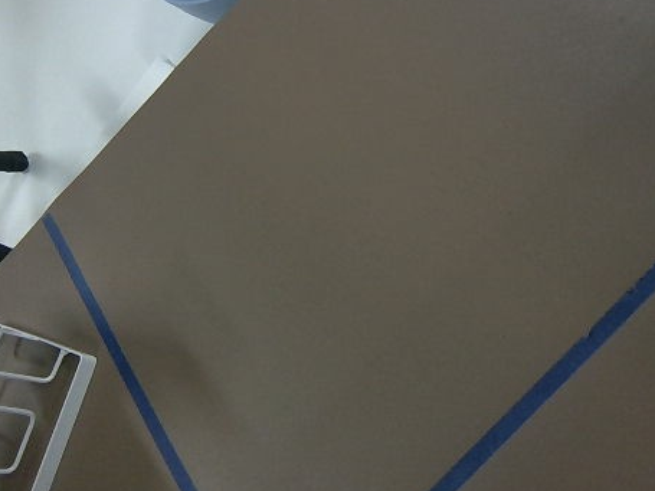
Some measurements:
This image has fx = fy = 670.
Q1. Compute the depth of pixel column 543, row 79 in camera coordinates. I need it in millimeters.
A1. 389 millimeters.

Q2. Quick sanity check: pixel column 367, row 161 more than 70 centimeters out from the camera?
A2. No.

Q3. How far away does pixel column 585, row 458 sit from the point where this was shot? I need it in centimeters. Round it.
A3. 31 centimeters.

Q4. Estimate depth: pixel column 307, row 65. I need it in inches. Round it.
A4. 19 inches.

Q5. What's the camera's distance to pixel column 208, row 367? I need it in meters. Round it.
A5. 0.44 meters.

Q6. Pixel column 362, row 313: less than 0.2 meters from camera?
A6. No.

